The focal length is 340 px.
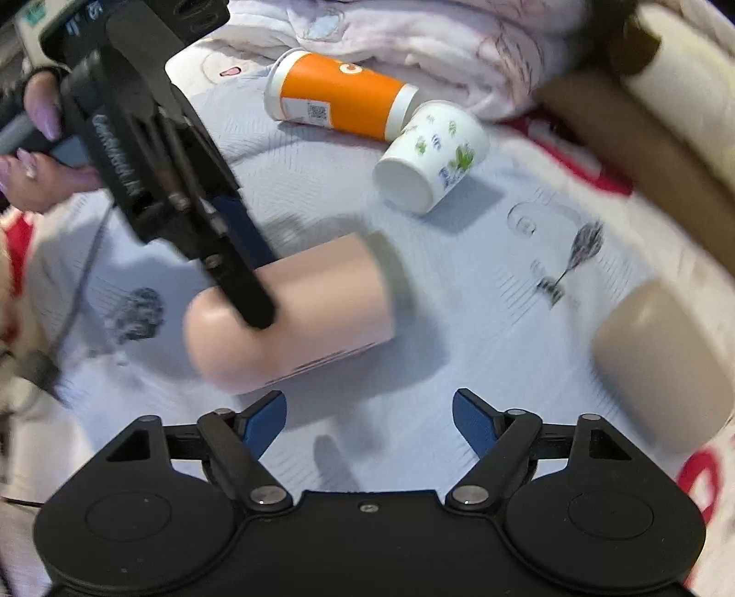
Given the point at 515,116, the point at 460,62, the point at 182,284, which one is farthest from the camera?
the point at 515,116

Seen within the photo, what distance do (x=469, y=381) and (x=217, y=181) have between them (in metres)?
0.19

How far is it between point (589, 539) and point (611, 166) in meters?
0.48

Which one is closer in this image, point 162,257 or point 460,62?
point 162,257

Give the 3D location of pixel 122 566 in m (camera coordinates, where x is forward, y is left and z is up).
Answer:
(0.031, 0.037, -0.037)

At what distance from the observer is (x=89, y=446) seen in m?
0.17

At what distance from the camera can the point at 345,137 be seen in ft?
1.00

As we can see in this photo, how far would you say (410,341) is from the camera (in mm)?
213

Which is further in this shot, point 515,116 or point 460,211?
point 515,116

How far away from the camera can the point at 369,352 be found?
209mm

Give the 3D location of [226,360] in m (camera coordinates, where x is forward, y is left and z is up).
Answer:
(0.152, 0.066, -0.019)

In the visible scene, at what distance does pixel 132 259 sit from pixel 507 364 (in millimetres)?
302

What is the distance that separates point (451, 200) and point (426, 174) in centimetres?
5.8

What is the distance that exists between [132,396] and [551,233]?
348 millimetres

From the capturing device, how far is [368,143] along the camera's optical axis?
0.30 metres

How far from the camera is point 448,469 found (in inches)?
7.02

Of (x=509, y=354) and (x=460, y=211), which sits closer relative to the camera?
(x=509, y=354)

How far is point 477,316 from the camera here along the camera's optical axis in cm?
22.1

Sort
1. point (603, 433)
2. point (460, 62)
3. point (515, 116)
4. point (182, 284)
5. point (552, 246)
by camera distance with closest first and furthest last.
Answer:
1. point (603, 433)
2. point (182, 284)
3. point (552, 246)
4. point (460, 62)
5. point (515, 116)

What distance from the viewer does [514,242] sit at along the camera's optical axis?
250 mm

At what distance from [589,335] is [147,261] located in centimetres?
35.1

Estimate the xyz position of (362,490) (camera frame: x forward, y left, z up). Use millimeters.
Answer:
(173, 3, -94)

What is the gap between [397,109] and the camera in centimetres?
25.5
